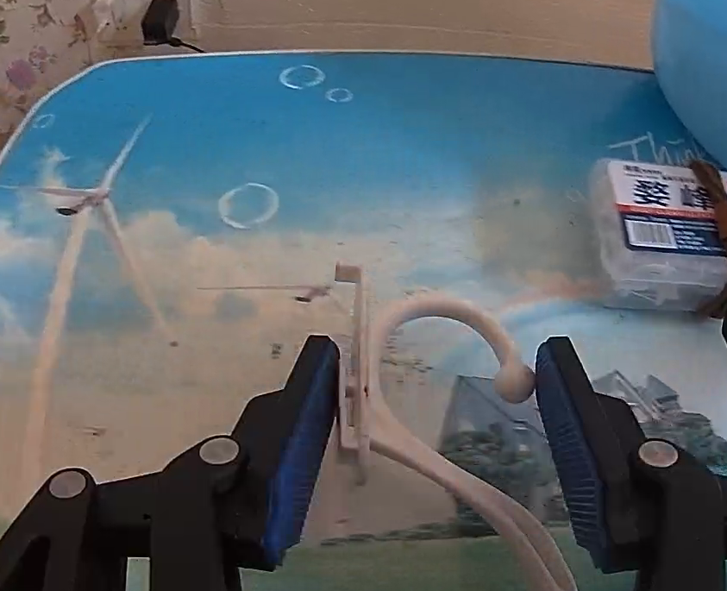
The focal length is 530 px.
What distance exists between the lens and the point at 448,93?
22.6 centimetres

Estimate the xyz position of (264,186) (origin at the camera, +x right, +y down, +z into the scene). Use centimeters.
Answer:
(-3.7, -3.9, 18.9)

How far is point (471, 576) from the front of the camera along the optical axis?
118 millimetres

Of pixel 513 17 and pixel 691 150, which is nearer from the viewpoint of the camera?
pixel 691 150

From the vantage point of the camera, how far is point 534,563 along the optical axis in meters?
0.103

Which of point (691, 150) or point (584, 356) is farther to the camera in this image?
point (691, 150)

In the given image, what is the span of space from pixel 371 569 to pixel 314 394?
5.5 cm

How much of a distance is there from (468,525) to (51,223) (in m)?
0.173

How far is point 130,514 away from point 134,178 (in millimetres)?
149

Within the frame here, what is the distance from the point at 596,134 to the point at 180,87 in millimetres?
194

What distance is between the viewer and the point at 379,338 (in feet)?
0.461

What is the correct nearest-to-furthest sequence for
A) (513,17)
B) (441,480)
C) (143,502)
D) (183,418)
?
(143,502) < (441,480) < (183,418) < (513,17)

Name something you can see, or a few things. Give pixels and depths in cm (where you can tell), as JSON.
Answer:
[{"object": "white plastic hanger", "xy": [450, 474]}, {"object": "picture-printed table", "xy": [224, 154], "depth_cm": 19.8}]

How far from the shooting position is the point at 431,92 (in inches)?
8.92

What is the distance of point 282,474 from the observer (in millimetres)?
78

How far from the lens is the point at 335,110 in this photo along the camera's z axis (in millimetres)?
216

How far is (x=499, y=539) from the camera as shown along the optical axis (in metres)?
0.124

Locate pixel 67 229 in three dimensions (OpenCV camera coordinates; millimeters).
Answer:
(-110, -20, 174)
